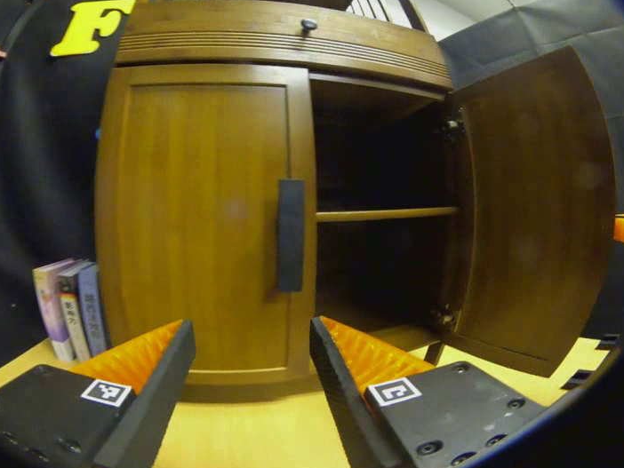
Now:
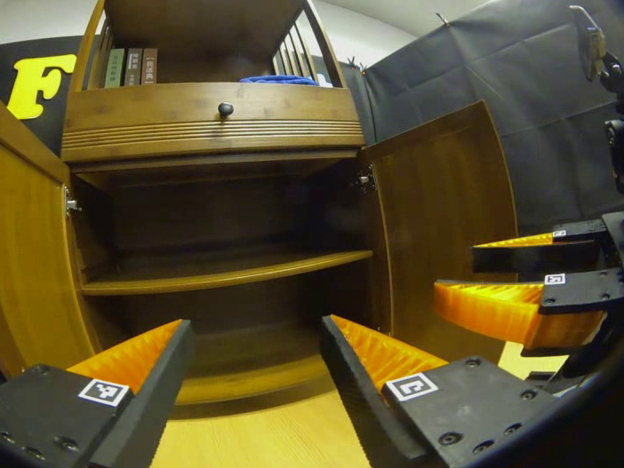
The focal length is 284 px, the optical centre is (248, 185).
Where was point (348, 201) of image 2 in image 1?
[426, 155]
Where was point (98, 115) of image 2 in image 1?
[164, 21]
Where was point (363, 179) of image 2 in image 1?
[451, 124]
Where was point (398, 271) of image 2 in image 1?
[484, 233]
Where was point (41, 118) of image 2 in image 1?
[96, 52]
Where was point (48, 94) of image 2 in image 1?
[105, 32]
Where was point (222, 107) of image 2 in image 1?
[305, 22]
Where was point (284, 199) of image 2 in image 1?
[352, 152]
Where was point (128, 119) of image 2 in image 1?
[198, 25]
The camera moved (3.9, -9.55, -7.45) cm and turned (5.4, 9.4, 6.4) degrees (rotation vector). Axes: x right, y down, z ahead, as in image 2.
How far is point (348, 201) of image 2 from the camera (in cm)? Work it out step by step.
In image 1: (426, 155)
Lens distortion: too large to triangulate
Estimated depth ≈ 58.3 cm
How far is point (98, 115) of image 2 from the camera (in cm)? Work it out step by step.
In image 1: (164, 21)
Lens distortion: too large to triangulate
Estimated depth ≈ 42.6 cm
